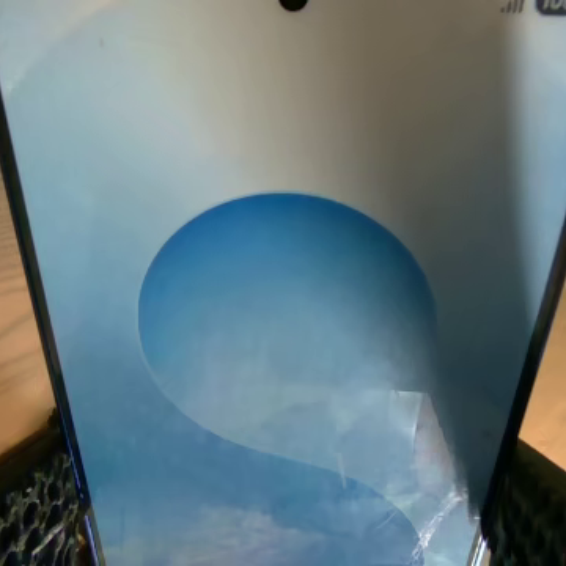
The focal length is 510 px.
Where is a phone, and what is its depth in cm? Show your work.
Position in the image: (297, 167)
Edges: (29, 283), (562, 283)
Span in the image = 562 - 29 = 533 px
Physical span ≈ 7.9 cm
Distance from the camera = focal length · physical span / span in the image = 510 · 7.9 / 533 = 7.6 cm
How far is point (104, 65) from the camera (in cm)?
6.6
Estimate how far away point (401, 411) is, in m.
0.083
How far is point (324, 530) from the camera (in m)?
0.092
